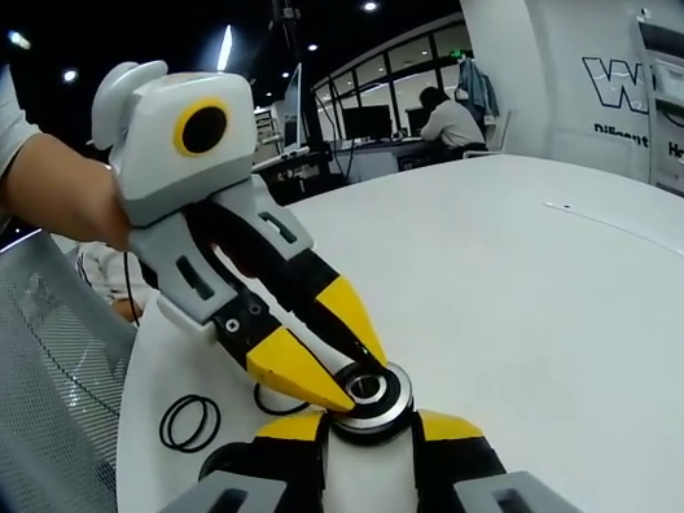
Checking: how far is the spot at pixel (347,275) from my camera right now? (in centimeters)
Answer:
The camera is separated from the spot at pixel (347,275) by 26.1 cm.
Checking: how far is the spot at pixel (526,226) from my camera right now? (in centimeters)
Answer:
The camera is separated from the spot at pixel (526,226) by 28.1 cm.
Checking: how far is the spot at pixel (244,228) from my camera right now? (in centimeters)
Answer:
The camera is separated from the spot at pixel (244,228) by 13.7 cm.
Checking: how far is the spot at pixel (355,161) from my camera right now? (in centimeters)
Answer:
The camera is separated from the spot at pixel (355,161) by 229.2 cm.
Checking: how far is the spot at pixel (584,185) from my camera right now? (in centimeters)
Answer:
The camera is separated from the spot at pixel (584,185) by 41.4 cm.
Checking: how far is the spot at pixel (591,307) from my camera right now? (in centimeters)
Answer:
The camera is separated from the spot at pixel (591,307) by 13.6 cm.
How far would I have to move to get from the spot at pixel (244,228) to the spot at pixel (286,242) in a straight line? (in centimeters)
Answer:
Measured point to point, the spot at pixel (244,228) and the spot at pixel (286,242) are 2.4 cm apart.
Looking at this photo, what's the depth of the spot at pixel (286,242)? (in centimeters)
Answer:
From where the picture was taken, the spot at pixel (286,242) is about 13.9 cm away.
